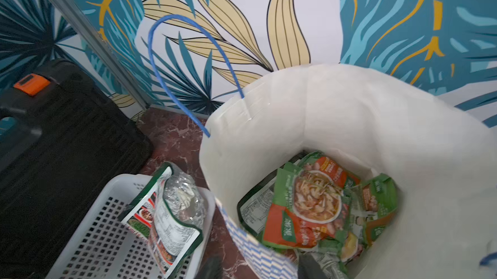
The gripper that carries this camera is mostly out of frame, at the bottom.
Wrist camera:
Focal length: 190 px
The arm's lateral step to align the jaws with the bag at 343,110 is 14 centimetres to the right.
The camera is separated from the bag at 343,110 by 32 centimetres.
